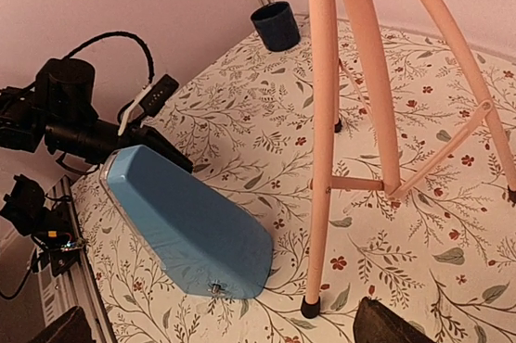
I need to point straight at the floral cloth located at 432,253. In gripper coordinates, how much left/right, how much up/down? Right: 21.3cm, down: 10.5cm
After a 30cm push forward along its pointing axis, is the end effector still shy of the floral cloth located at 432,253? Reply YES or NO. NO
